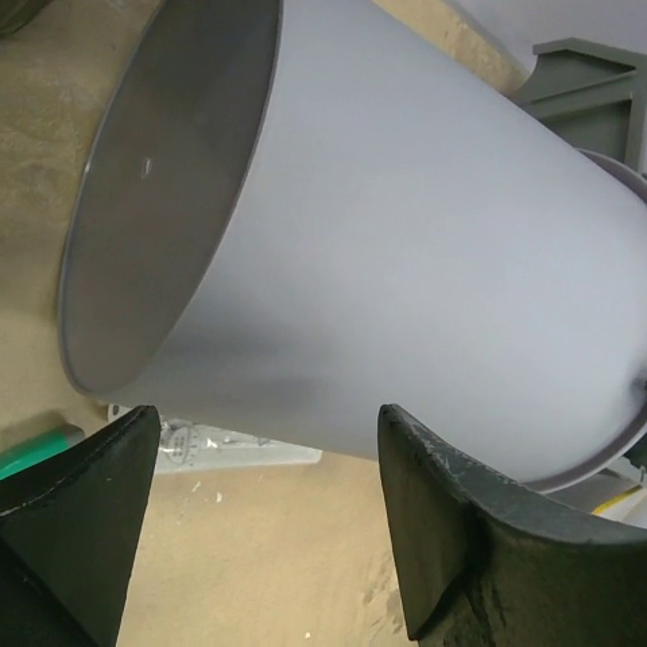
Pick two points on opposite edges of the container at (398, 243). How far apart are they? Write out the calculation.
Physical size ~ 15.9 cm
Edge pixels: (345, 452), (432, 46)
Size in the image = sqrt((432 - 345)**2 + (452 - 46)**2) = 415 px
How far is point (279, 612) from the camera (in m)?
0.41
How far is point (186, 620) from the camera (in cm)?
35.1
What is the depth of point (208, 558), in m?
0.36
